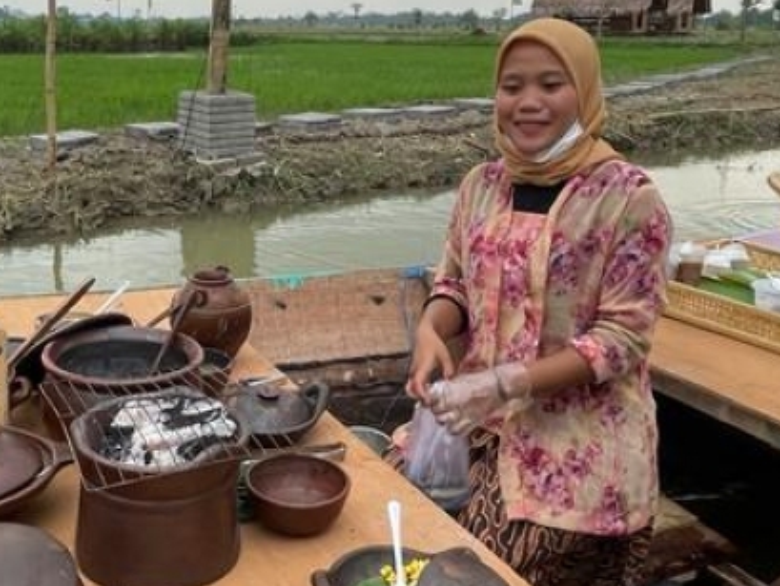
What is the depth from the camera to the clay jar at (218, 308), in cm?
225.0
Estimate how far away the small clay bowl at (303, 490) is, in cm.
166.5
